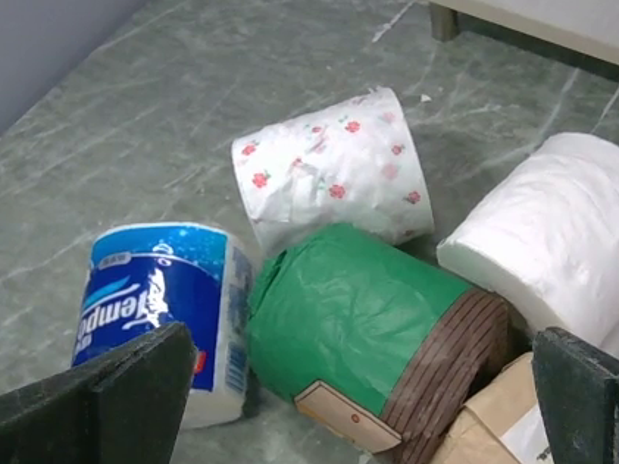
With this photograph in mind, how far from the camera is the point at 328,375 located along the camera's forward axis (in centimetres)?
30.3

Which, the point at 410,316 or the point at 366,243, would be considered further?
the point at 366,243

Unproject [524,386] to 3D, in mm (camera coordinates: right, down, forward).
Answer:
(105, 76, 270)

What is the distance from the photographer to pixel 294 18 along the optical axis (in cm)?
60.8

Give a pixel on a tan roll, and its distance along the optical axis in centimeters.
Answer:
[506,461], 25.3 centimeters

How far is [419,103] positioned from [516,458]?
33.5 cm

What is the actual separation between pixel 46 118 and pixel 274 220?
37.5cm

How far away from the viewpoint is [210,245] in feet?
1.259

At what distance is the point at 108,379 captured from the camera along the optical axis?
11.0 cm

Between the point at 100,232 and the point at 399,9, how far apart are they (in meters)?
0.351

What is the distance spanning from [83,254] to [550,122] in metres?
0.412

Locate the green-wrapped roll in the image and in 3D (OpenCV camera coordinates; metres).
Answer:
[344,307], at (0.019, 0.041, 0.311)

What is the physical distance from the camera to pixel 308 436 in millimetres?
386

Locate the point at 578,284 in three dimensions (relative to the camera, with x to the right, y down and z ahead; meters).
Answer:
(0.140, 0.027, 0.285)

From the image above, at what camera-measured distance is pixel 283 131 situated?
0.390 m

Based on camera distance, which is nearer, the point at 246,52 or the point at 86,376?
the point at 86,376

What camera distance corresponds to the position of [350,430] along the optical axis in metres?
0.302

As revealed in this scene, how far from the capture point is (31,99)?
65.8cm

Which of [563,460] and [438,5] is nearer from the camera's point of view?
[563,460]
